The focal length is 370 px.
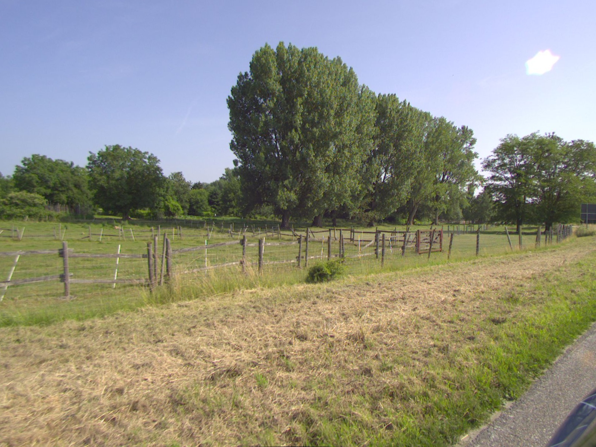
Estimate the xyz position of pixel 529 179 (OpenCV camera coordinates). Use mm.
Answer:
(39809, -7239, 63928)

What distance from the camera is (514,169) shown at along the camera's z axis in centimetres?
6626

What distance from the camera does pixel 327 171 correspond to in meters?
69.7

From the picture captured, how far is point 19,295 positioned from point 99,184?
72.3m

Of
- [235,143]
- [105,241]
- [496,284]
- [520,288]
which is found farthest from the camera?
[235,143]

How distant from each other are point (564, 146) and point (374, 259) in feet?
214

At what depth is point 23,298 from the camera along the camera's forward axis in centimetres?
932

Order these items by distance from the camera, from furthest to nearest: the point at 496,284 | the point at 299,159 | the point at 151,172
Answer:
1. the point at 151,172
2. the point at 299,159
3. the point at 496,284

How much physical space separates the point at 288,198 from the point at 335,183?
10.3 m

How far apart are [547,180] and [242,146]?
54661 millimetres

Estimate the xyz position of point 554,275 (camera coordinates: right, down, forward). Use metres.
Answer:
(6.66, 1.31, 9.69)

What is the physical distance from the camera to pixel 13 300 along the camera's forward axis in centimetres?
920

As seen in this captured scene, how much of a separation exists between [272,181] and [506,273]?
50.0 metres

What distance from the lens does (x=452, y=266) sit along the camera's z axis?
46.4 feet

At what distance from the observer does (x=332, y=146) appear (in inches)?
2708

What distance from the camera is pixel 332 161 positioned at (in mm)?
73540

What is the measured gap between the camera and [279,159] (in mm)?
60469

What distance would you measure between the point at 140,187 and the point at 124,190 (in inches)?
127

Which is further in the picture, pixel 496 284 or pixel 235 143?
pixel 235 143

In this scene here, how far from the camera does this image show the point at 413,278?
10.7 m

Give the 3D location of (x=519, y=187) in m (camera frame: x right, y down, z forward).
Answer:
(37.92, -6.02, 63.59)

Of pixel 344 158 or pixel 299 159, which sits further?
pixel 344 158
